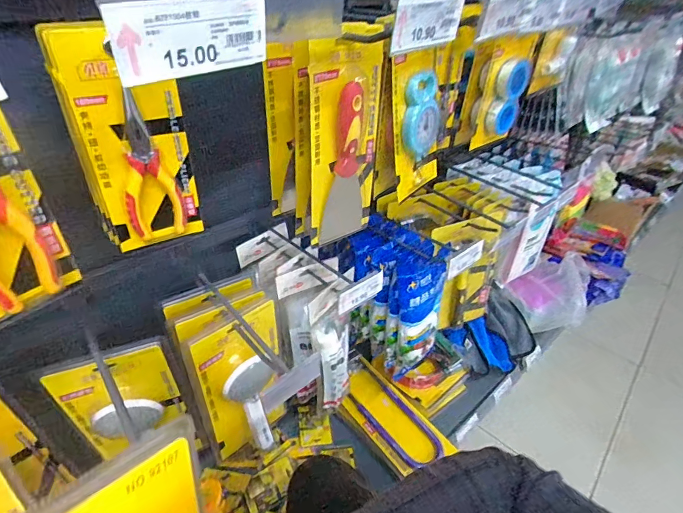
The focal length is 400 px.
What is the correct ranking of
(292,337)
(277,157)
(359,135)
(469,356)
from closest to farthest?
1. (359,135)
2. (277,157)
3. (292,337)
4. (469,356)

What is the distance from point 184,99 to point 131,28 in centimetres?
46.7

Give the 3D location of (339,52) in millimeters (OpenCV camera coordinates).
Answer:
(-2, -213, 414)

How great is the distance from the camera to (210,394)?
1.901 feet

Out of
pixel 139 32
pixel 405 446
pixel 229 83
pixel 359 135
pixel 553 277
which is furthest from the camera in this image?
pixel 553 277

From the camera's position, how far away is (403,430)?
3.022 feet

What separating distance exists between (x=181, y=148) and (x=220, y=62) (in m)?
0.197

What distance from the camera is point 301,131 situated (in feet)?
1.520

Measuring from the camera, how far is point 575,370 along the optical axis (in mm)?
1222

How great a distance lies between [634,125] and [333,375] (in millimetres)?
1524

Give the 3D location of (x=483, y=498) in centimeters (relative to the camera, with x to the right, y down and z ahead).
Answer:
(9.7, 16.5, 27.0)

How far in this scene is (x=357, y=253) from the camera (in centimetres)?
73.9

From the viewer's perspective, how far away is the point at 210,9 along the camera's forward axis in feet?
0.719

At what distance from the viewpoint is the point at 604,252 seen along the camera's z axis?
1596 mm

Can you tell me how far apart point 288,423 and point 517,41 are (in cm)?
92.7

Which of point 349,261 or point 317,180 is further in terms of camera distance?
point 349,261

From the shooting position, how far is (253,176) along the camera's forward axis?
696mm

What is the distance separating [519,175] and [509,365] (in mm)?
530

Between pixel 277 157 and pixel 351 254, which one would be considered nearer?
pixel 277 157

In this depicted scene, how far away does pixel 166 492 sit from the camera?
218 mm

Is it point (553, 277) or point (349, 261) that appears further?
point (553, 277)

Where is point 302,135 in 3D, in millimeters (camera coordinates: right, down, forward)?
(-46, -142, 465)

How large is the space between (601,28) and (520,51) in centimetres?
52.7
